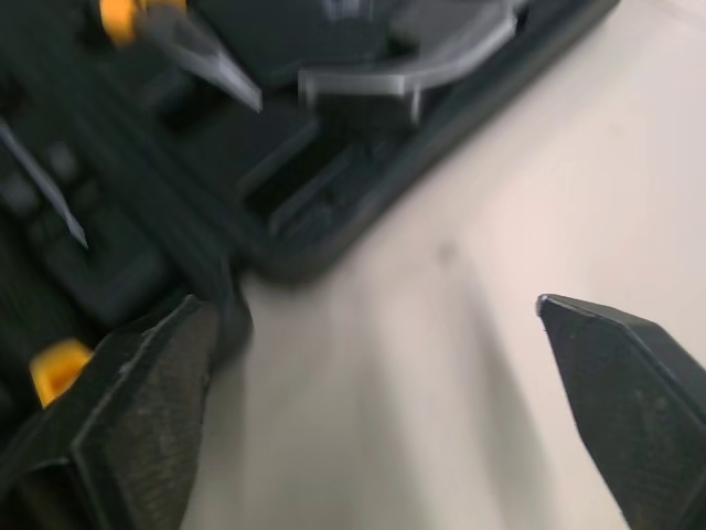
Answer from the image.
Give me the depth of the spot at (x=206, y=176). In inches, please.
I'd say 5.3 in.

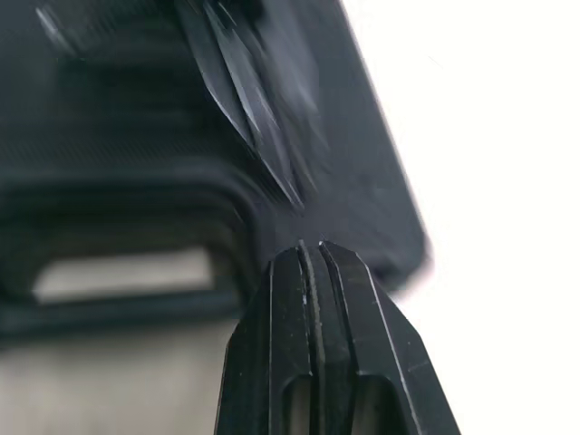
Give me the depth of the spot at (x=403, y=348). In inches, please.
I'd say 2.4 in.

